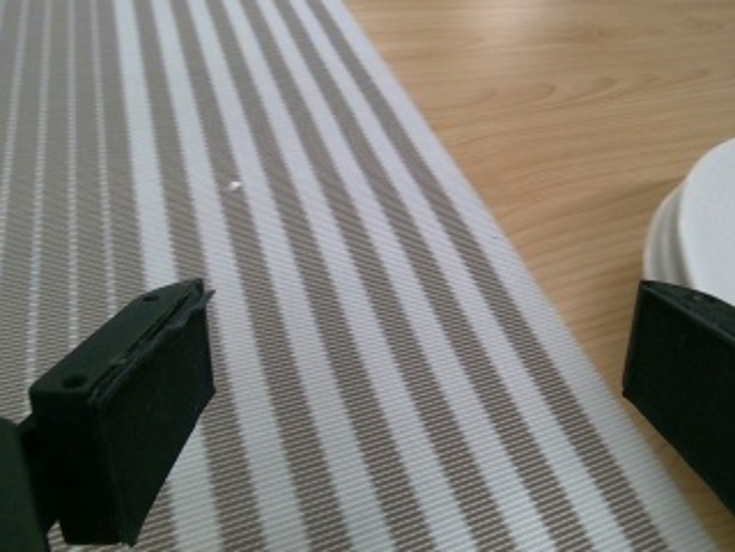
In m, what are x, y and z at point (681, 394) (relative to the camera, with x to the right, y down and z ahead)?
(0.053, 0.020, 0.082)

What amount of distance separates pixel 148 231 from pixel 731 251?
216mm

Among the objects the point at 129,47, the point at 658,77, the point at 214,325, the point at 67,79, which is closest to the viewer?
the point at 214,325

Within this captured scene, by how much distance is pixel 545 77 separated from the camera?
1.048ft

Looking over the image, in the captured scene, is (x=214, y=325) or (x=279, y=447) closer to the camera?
(x=279, y=447)

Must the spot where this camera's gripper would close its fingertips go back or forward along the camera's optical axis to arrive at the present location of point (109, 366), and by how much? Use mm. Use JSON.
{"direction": "back", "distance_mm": 46}

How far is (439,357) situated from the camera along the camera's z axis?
181mm

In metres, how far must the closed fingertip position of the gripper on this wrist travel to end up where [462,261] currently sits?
0.103

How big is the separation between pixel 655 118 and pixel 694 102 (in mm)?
45

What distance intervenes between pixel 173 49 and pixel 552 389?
272 mm

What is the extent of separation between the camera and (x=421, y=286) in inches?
7.88

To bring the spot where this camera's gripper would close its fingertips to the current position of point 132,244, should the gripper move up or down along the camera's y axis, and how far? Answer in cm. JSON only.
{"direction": "up", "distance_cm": 2.0}

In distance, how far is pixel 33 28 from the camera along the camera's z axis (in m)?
0.286

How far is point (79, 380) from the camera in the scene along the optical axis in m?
0.065

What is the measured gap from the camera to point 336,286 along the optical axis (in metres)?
0.196

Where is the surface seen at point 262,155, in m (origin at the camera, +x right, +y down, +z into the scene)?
(-0.050, -0.058, 0.240)

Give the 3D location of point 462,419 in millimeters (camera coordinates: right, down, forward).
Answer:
(32, 48, 167)

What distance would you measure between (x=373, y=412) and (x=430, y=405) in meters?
0.020

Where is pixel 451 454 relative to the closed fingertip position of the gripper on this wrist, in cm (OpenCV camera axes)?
(1.6, 4.9, 4.6)

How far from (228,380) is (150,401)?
0.095 m

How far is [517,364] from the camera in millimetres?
182

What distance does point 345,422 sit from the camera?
0.531ft

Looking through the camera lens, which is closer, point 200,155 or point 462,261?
point 462,261

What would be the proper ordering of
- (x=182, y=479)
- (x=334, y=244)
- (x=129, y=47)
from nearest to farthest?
1. (x=182, y=479)
2. (x=334, y=244)
3. (x=129, y=47)

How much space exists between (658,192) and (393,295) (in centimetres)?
16.3

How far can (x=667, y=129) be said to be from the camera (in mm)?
297

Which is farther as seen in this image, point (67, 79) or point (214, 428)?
point (67, 79)
